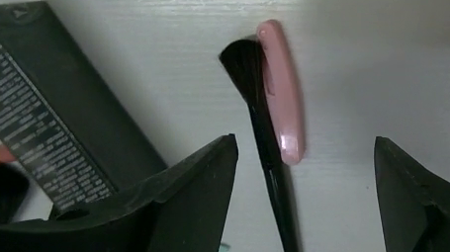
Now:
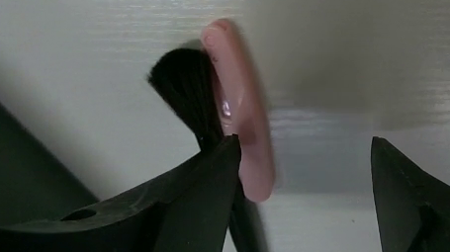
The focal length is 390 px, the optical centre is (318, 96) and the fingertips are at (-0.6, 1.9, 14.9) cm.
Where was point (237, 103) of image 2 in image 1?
[280, 82]
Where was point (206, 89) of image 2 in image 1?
[258, 70]
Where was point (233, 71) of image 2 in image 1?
[278, 58]
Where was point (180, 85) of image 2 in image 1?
[240, 66]
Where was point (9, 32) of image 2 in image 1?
[120, 29]
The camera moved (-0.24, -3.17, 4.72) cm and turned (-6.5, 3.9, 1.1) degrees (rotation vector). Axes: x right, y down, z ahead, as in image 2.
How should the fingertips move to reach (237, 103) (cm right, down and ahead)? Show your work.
Match in image 1: (280, 82)
Lens distortion: small
Without the rotation = (280, 82) rotated by (6.5, -3.9, -1.1) degrees = (252, 38)
Parallax in y = 38 - 103 = -65 px
Pixels from centre = 38 - 96 = -58 px
Depth = (focal length * move down - pixels from centre * move ahead) / parallax = (390 * (-3.17) - (-58) * 4.72) / (-65) = (-1236.3 - (-273.76)) / (-65) = -962.54 / (-65) = 14.8 cm
Right of the camera = (x - centre x) * depth / focal length = (237 - 318) * 14.8 / 390 = -3.1 cm
Down from the camera = (y - centre y) * depth / focal length = (103 - 96) * 14.8 / 390 = 0.3 cm
Offset = (right, down, depth) - fingertips = (-3.1, 0.3, 14.8) - (-0.6, 1.9, 14.9) = (-2.5, -1.6, -0.1) cm
Would the fingertips close on that exact spot? maybe
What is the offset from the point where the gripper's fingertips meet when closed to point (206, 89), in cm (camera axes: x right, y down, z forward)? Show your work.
Match in image 1: (258, 70)
Lens distortion: small
Without the rotation = (258, 70) rotated by (6.5, -3.9, -1.1) degrees = (228, 26)
Parallax in y = 26 - 89 = -63 px
Pixels from centre = 26 - 96 = -70 px
Depth = (focal length * move down - pixels from centre * move ahead) / parallax = (390 * (-3.17) - (-70) * 4.72) / (-63) = (-1236.3 - (-330.4)) / (-63) = -905.9 / (-63) = 14.4 cm
Right of the camera = (x - centre x) * depth / focal length = (206 - 318) * 14.4 / 390 = -4.1 cm
Down from the camera = (y - centre y) * depth / focal length = (89 - 96) * 14.4 / 390 = -0.3 cm
Offset = (right, down, depth) - fingertips = (-4.1, -0.3, 14.4) - (-0.6, 1.9, 14.9) = (-3.5, -2.2, -0.5) cm
Would the fingertips close on that exact spot? no
